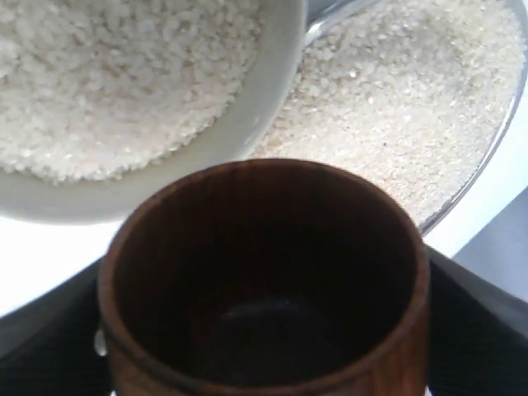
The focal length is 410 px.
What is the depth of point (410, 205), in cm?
29.3
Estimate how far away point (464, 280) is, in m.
0.086
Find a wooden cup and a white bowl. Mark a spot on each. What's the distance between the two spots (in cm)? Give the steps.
Wooden cup: pixel (264, 272), depth ≈ 13.0 cm
White bowl: pixel (276, 90), depth ≈ 15.4 cm
Gap across the image ≈ 6.4 cm
Depth gap = 15.4 - 13.0 = 2.4 cm
Total distance = sqrt(gap across the image^2 + depth gap^2) = sqrt(6.4^2 + 2.4^2) = 6.8 cm
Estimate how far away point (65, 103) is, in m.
0.132
